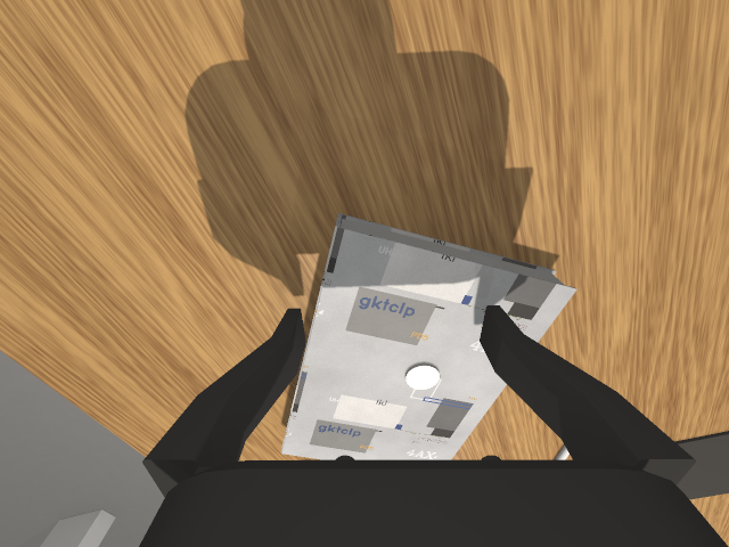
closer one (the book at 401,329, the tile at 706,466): book
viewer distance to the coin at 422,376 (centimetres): 17.7
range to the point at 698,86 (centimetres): 12.4
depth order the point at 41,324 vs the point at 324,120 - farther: point at 41,324
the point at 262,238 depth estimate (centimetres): 15.6
